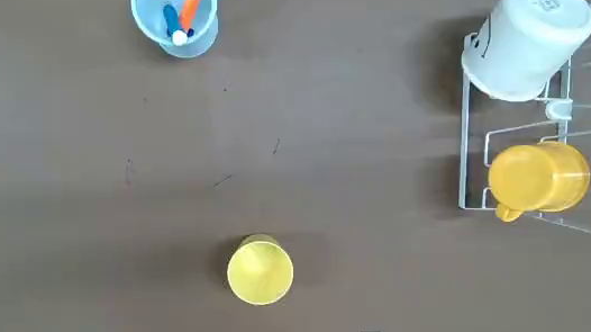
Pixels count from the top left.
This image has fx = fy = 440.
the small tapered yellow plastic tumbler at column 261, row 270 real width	3.1in.
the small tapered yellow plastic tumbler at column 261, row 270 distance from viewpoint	20.9in.
